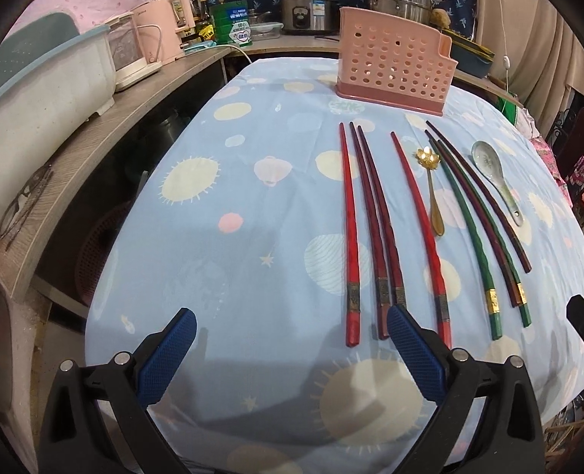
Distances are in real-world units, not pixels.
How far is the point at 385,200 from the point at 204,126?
23.9 cm

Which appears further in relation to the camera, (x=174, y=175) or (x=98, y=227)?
(x=98, y=227)

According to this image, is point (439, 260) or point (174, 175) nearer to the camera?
point (439, 260)

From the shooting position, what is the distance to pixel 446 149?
0.749 ft

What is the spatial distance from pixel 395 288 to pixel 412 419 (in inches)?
3.52

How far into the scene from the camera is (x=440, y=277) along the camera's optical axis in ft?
0.467

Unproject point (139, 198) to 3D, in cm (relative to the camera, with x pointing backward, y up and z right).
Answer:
(-20.4, 4.0, -15.8)

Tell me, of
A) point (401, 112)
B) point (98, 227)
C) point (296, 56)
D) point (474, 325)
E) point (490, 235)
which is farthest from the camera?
point (296, 56)

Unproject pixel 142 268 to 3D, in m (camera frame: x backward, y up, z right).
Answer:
(-0.158, -0.025, -0.120)

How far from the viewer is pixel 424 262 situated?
0.501 feet

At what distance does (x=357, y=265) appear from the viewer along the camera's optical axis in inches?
6.04

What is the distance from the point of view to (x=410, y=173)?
0.658ft

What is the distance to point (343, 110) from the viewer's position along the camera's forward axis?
27.4 centimetres

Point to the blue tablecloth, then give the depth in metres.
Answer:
[251,228], 0.174 metres

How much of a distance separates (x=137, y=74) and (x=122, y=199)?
33.2 cm

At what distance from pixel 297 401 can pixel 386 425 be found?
57 mm

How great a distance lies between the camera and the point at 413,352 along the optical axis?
78mm

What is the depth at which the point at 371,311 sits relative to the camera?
13.6cm
